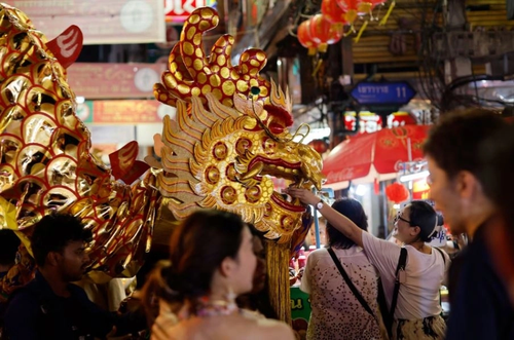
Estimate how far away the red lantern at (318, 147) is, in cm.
1561.7
